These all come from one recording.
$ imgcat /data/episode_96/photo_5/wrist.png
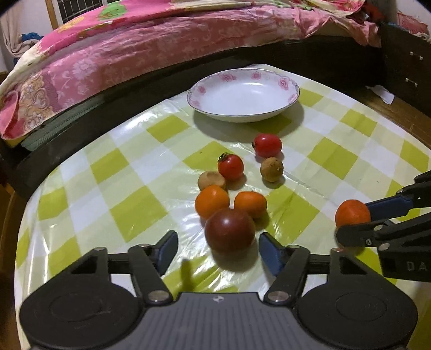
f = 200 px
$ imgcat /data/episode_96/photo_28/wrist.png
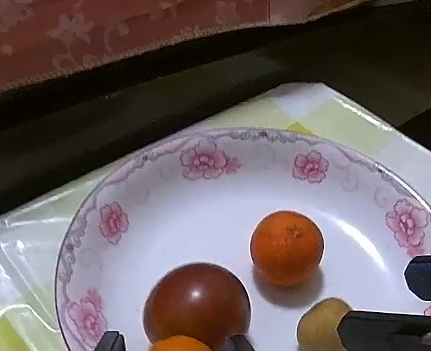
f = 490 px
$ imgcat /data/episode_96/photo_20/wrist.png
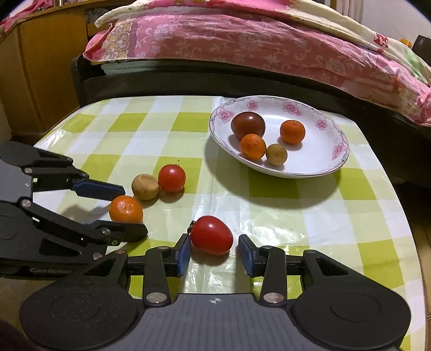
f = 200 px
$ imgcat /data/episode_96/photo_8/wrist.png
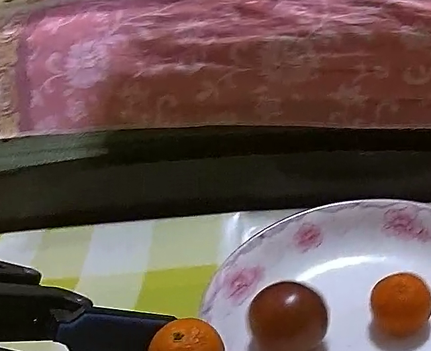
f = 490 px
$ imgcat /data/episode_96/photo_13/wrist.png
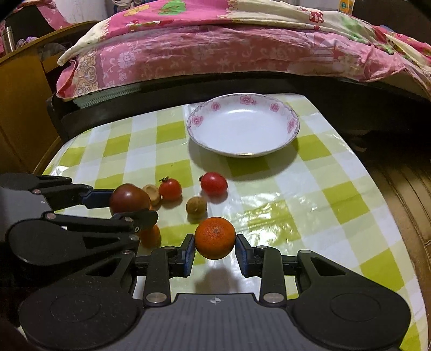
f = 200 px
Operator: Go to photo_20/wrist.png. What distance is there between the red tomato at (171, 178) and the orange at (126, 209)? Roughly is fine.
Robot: 5 centimetres
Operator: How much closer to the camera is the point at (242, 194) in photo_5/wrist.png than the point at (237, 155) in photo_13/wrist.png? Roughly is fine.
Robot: 7 centimetres
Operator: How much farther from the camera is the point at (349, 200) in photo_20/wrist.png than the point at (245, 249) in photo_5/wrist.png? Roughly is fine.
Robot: 4 centimetres
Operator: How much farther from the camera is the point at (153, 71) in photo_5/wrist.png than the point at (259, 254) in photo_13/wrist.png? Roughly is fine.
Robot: 24 centimetres
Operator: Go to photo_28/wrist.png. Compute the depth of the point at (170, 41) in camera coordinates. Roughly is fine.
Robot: 28 centimetres
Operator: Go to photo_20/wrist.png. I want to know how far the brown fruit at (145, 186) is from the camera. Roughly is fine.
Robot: 18 centimetres
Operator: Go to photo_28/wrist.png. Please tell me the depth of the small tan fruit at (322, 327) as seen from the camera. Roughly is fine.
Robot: 19 centimetres
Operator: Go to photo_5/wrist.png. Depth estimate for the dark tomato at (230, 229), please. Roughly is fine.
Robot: 15 centimetres
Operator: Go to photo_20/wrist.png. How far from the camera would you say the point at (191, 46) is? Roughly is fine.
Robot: 29 centimetres
